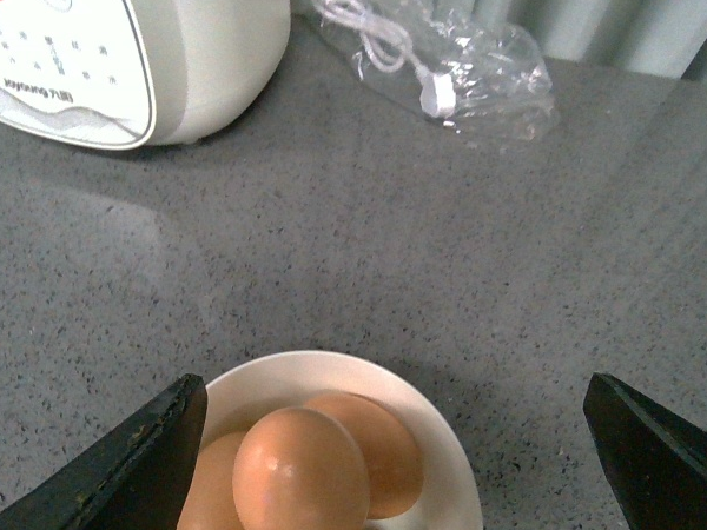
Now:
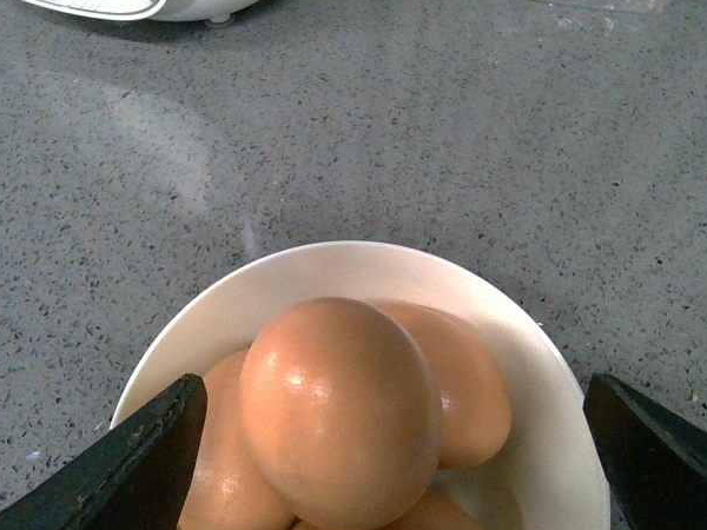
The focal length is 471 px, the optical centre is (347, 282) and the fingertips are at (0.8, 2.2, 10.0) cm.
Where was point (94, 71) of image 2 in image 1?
[81, 186]
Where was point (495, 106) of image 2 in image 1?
[415, 219]
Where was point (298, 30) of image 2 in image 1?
[256, 151]
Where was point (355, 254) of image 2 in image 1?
[308, 360]
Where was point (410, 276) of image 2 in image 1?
[349, 376]
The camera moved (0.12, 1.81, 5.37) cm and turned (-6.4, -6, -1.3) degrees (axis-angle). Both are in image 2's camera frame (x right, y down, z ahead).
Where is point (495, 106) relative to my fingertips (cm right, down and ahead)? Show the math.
Same point in image 1: (415, 219)
Lens distortion: small
With the camera's turn undone = (415, 219) rotated by (6.4, 6, 1.3) degrees = (471, 165)
Disparity in y = 165 - 106 = 59 px
Pixels from centre = 165 - 282 = -117 px
Depth = (focal length · move down - pixels from centre · move ahead) / disparity = (471 · 1.81 - (-117) · 5.37) / 59 = (852.51 - (-628.29)) / 59 = 1480.8 / 59 = 25.1 cm
Right of the camera ≈ 8.0 cm
Down from the camera ≈ -9.5 cm
Offset = (right, down, depth) - fingertips = (8.0, -9.5, 25.1) - (0.8, 2.2, 10.0) = (7.2, -11.7, 15.1) cm
Between the fingers? no
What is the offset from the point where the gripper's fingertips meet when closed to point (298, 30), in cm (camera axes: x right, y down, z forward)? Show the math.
Same point in image 1: (256, 151)
Lens distortion: small
With the camera's turn undone = (256, 151) rotated by (6.4, 6, 1.3) degrees = (308, 93)
Disparity in y = 93 - 30 = 63 px
Pixels from centre = 93 - 282 = -189 px
Depth = (focal length · move down - pixels from centre · move ahead) / disparity = (471 · 1.81 - (-189) · 5.37) / 63 = (852.51 - (-1014.93)) / 63 = 1867.44 / 63 = 29.6 cm
Right of the camera ≈ -3.1 cm
Down from the camera ≈ -16.1 cm
Offset = (right, down, depth) - fingertips = (-3.1, -16.1, 29.6) - (0.8, 2.2, 10.0) = (-3.9, -18.3, 19.6) cm
Between the fingers? no
